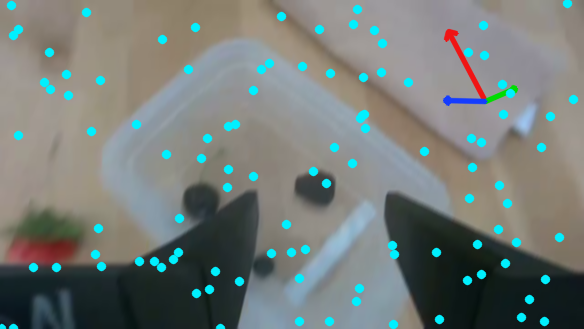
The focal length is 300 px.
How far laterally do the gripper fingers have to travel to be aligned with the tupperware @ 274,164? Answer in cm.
Left by 2.5 cm

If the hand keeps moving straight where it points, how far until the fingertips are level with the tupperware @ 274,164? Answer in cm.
10.7 cm

